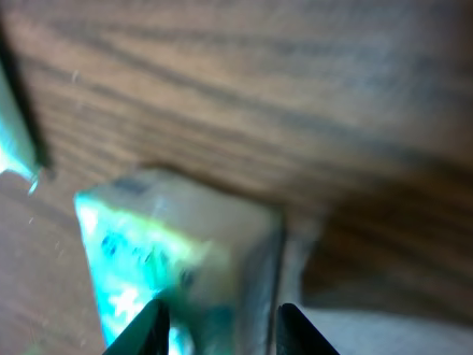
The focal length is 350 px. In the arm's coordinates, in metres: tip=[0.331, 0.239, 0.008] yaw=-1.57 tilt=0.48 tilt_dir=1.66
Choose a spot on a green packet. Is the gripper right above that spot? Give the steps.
Green packet: at (182, 241)
Where the gripper would land: (231, 320)
Gap right in the picture ≈ -0.009 m
Gap up in the picture ≈ 0.027 m
Picture right, in the arm's axes = (cos(yaw), sin(yaw)) = (cos(-1.57), sin(-1.57)) = (0.001, -1.000)
Picture up, in the arm's axes = (-sin(yaw), cos(yaw)) = (1.000, 0.001)
Move = gap right × picture right + gap up × picture up = -0.009 × (0.001, -1.000) + 0.027 × (1.000, 0.001) = (0.027, 0.009) m
New position = tip + move = (0.331, 0.239) + (0.027, 0.009) = (0.358, 0.248) m
Length of the move = √(0.027² + 0.009²) = 0.028 m
Lined up (within 0.02 m)? 0.028 ≥ 0.02, so no
